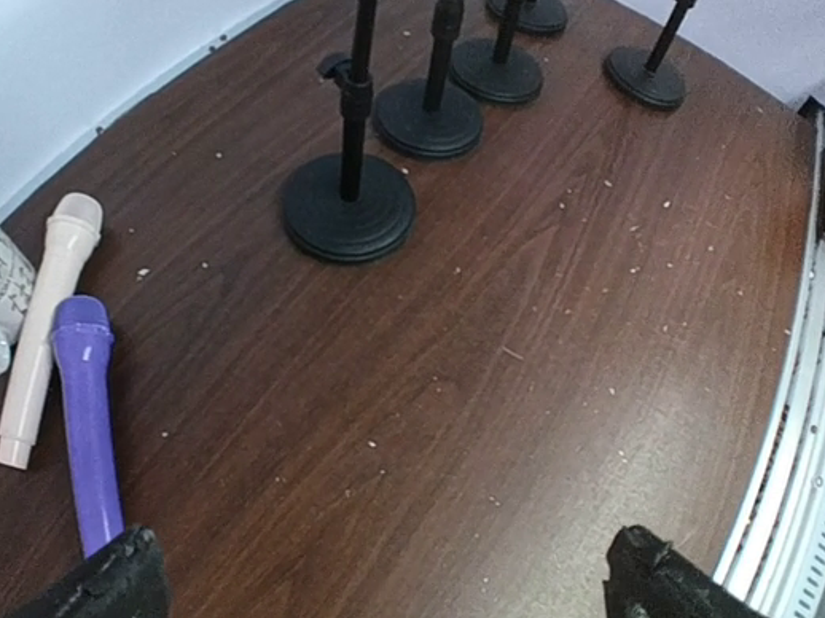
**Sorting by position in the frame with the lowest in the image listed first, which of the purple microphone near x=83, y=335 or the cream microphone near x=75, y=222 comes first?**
The purple microphone

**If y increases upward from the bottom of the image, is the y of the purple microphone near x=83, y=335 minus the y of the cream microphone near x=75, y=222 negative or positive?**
Negative

